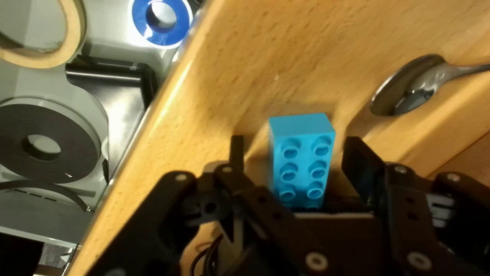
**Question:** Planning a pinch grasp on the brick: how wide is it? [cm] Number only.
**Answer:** 3.2

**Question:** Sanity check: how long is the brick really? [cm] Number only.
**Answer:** 5.6

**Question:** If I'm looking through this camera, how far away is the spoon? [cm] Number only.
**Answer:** 14.1

